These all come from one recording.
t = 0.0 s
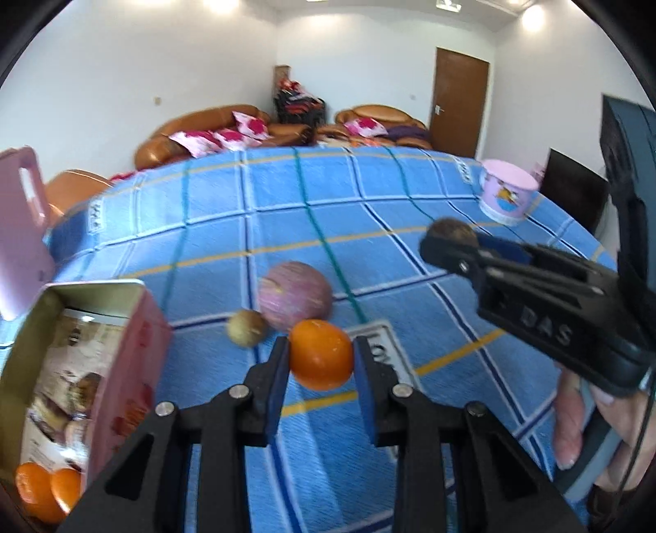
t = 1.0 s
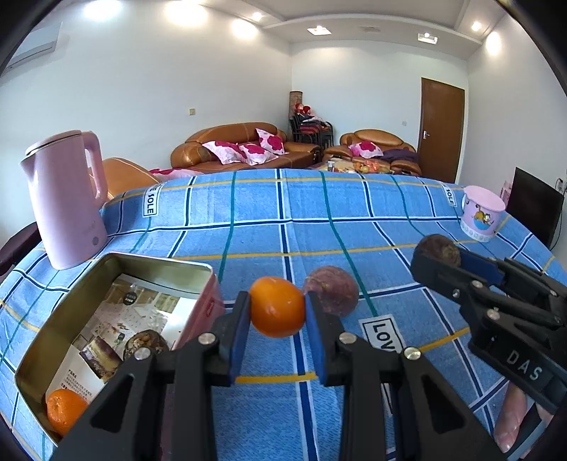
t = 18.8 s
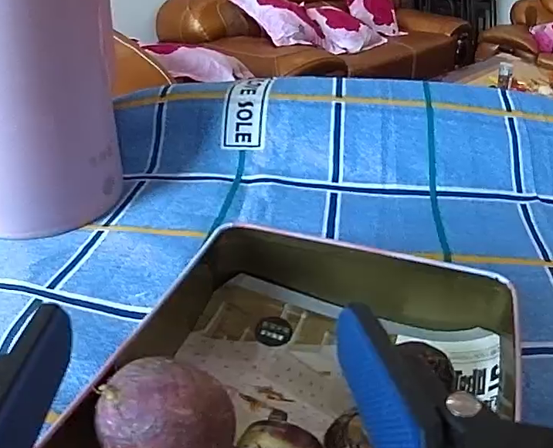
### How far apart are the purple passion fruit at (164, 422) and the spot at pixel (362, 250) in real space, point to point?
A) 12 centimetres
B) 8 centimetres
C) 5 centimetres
A)

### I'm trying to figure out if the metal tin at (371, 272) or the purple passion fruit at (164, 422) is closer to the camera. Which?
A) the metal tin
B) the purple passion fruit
B)

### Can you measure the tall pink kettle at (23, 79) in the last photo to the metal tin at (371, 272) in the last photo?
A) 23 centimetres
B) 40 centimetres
A)

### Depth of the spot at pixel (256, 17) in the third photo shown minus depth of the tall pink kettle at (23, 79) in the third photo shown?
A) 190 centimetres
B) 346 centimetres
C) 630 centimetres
A)

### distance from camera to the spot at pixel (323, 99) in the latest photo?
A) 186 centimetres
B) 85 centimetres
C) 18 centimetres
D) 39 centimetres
D)

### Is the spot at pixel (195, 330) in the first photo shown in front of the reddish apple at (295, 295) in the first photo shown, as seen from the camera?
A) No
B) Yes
A)

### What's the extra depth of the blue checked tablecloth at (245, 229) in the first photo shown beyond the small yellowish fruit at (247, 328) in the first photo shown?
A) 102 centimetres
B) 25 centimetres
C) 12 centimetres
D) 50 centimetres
C)

